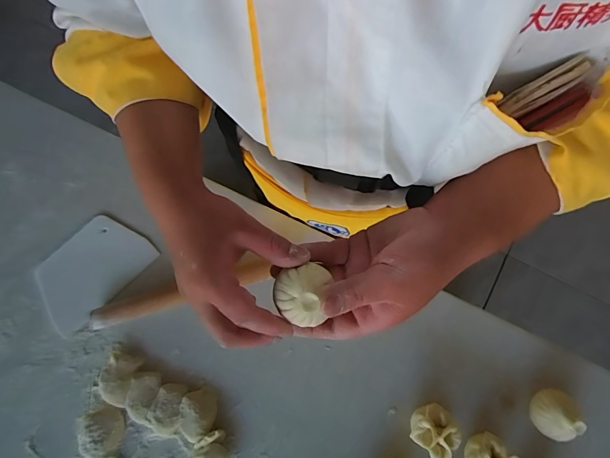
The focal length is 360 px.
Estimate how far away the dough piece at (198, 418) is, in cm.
41.5
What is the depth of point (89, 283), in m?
0.471
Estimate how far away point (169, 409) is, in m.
0.412
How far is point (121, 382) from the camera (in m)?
0.422
